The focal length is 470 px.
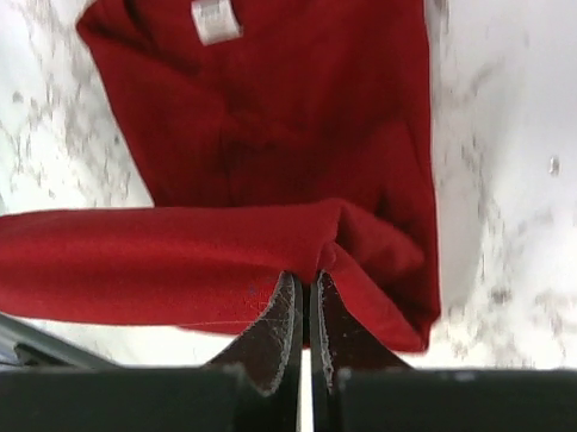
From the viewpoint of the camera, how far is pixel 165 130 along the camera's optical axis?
12.55 inches

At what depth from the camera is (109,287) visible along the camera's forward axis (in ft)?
0.673

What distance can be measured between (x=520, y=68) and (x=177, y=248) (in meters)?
0.170

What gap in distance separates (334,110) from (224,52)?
74mm

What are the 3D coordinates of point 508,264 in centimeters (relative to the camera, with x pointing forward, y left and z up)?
(25.2, -12.3, -2.7)

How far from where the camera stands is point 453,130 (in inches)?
9.21

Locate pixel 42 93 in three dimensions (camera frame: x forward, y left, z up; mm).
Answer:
(386, 199, 99)

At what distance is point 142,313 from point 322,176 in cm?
12.6

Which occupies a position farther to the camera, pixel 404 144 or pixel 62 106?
pixel 62 106

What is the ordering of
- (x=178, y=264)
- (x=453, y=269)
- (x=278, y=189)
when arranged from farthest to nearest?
(x=278, y=189)
(x=453, y=269)
(x=178, y=264)

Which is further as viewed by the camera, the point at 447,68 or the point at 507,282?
the point at 507,282

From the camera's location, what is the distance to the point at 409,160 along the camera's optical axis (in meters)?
0.243

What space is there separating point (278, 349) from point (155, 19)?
0.862 feet

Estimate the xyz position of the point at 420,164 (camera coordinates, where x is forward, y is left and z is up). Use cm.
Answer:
(24.2, -6.9, 2.7)

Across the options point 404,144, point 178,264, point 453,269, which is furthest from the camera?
point 453,269

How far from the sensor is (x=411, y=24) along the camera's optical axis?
0.706ft

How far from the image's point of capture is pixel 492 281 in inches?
10.29

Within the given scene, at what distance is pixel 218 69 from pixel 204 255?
0.147 metres

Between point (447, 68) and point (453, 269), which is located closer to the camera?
point (447, 68)

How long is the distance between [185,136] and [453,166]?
171mm

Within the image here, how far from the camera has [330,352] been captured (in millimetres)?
84

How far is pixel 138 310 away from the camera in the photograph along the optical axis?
20.0 centimetres

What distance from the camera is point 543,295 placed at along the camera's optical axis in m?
0.250
